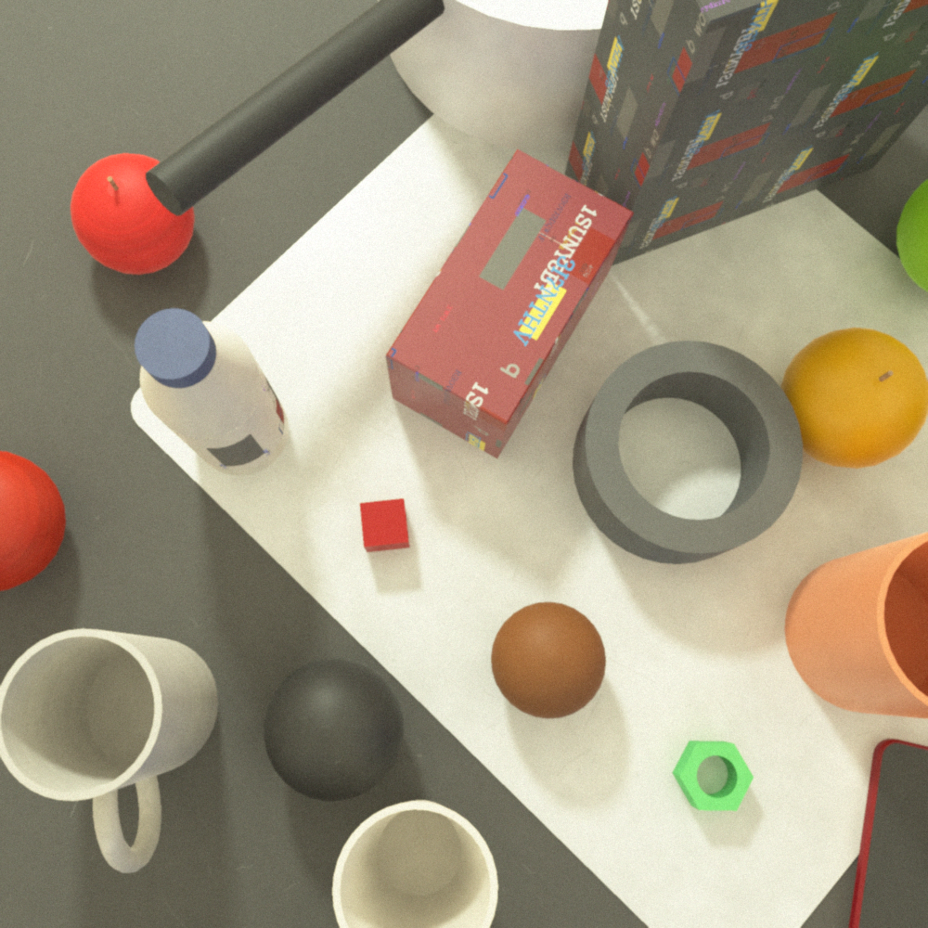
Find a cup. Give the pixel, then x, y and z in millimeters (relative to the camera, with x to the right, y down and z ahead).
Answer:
(415, 871), at (-24, 202, 485)

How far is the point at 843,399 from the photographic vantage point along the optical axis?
0.480 meters

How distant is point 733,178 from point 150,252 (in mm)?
305

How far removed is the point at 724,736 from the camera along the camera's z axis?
0.506 m

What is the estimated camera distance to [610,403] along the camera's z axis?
0.492 meters

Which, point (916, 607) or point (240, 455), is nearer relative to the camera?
point (240, 455)

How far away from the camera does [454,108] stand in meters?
0.555

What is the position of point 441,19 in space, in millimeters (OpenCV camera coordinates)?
(-11, -220, 485)

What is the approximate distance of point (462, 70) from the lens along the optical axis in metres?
0.515

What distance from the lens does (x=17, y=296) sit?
0.548 metres

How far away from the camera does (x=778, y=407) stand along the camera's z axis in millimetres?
494

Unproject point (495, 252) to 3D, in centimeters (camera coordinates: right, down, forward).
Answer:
(1.5, -10.3, 47.8)

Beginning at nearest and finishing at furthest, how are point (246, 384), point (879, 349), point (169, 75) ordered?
1. point (246, 384)
2. point (879, 349)
3. point (169, 75)

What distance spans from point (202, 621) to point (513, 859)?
0.658ft

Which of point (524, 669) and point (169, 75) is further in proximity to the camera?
point (169, 75)

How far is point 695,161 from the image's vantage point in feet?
1.519

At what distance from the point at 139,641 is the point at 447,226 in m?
0.285

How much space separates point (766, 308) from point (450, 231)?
18.6 centimetres

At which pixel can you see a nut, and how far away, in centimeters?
(733, 781), 49.0 centimeters
